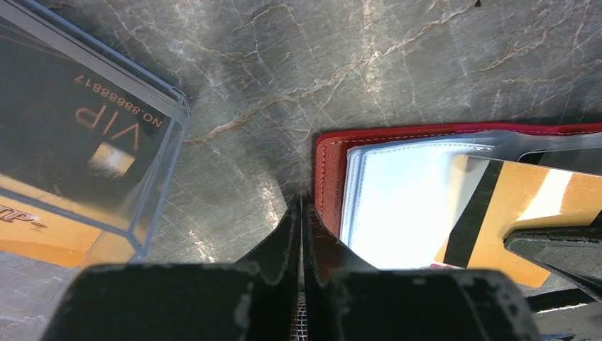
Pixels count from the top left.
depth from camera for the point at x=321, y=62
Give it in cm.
10.5 cm.
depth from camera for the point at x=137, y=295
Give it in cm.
3.2 cm.
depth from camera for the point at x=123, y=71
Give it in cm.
9.3 cm.
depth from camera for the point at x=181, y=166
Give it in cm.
12.7 cm.
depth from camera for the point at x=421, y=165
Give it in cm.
13.0 cm.
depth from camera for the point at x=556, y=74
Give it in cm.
11.7 cm.
